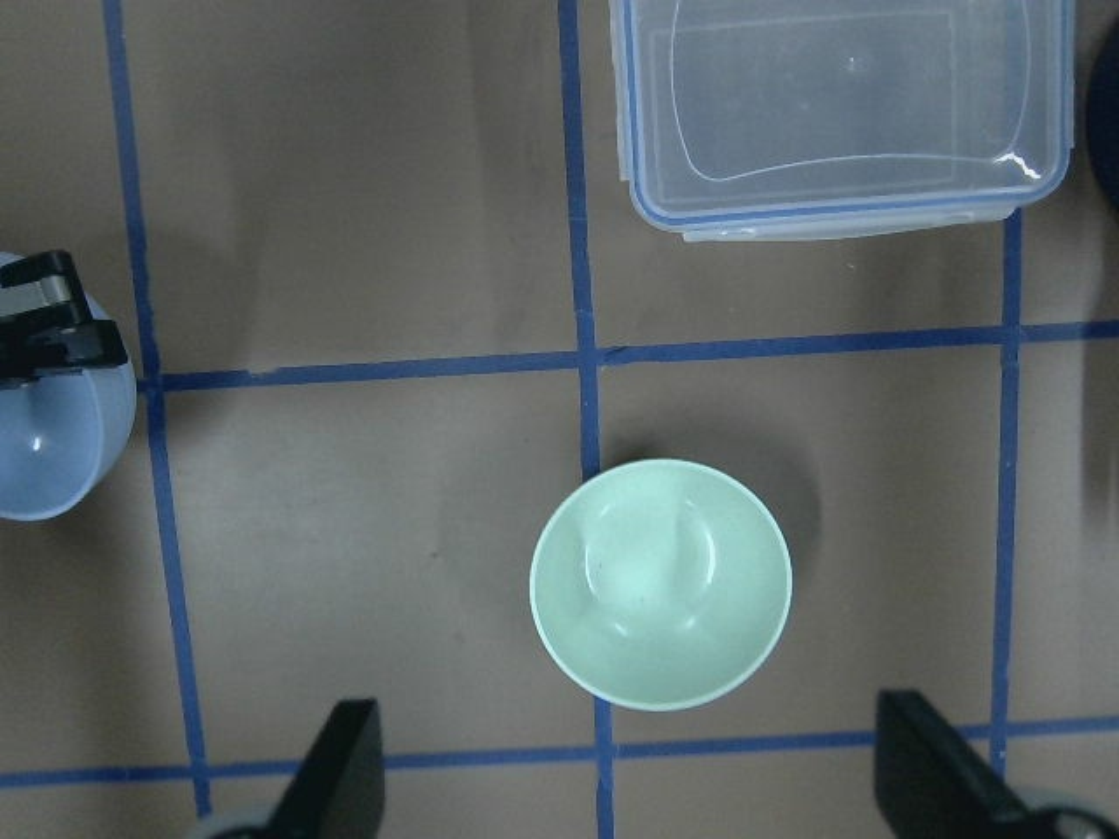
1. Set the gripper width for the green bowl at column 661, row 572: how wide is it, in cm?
13.5 centimeters or so.
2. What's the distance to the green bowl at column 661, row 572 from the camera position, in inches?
It's 18.4 inches away.
